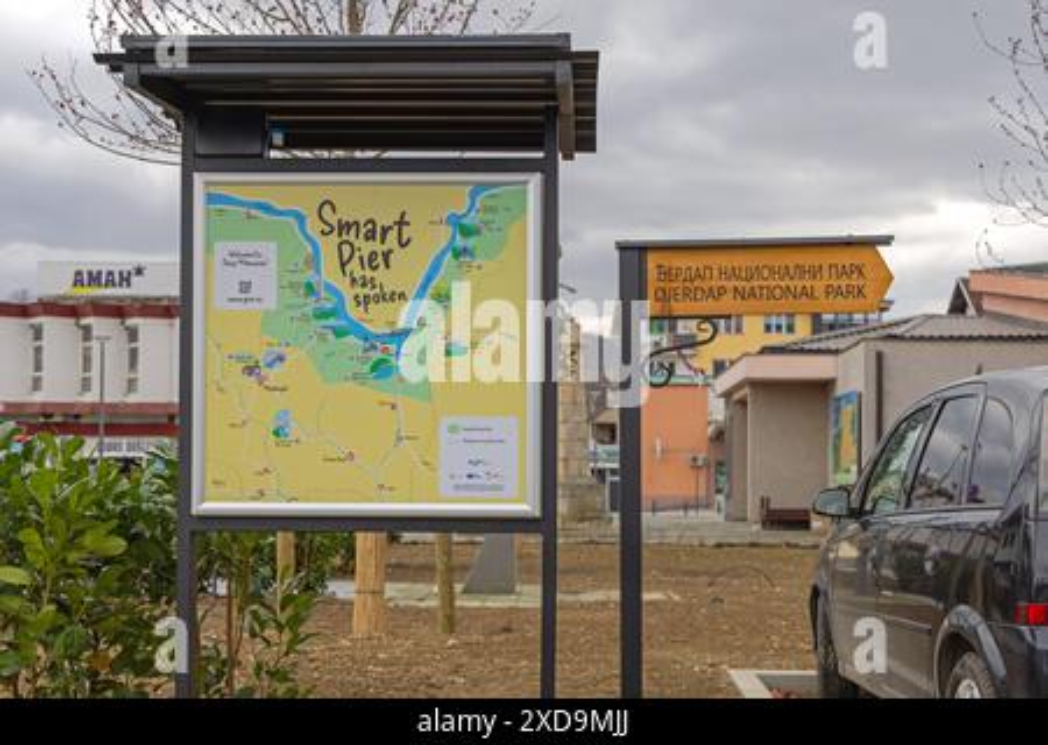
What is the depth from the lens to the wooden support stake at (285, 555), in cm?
1029.7
